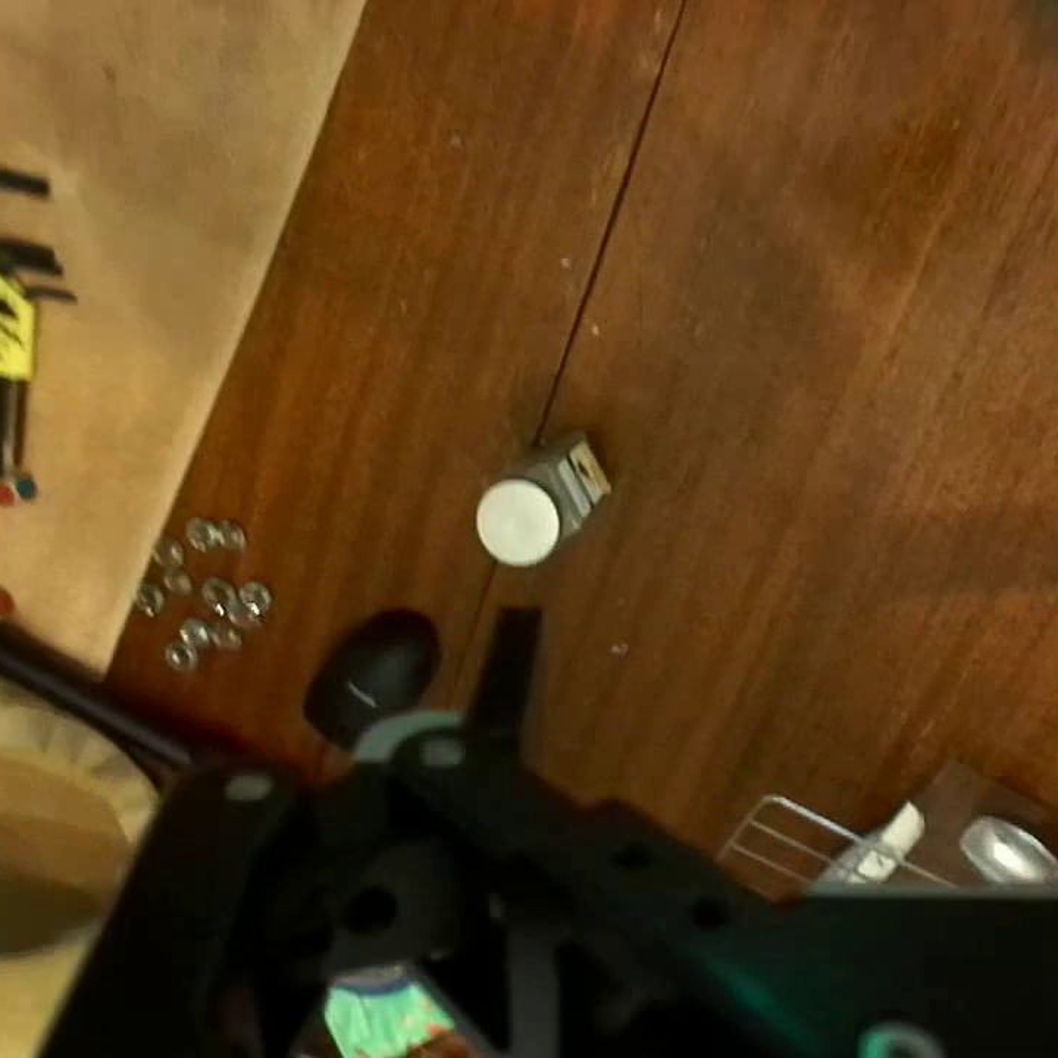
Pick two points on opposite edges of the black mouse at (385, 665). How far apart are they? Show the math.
Physical size ≈ 9.7 cm
Opposite edges: (319, 732), (431, 620)
Size in pixels = √((431 - 319)² + (732 - 620)²) = 158 px
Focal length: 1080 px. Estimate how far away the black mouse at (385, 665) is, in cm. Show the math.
Distance from the camera = focal length · physical size / size in pixels = 1080 · 9.7 / 158 = 66.3 cm
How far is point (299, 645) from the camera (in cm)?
70.2
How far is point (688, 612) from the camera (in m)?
0.642
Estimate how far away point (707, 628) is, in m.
0.643
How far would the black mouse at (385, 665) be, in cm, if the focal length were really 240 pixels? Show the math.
Distance from the camera = focal length · physical size / size in pixels = 240 · 9.7 / 158 = 14.7 cm
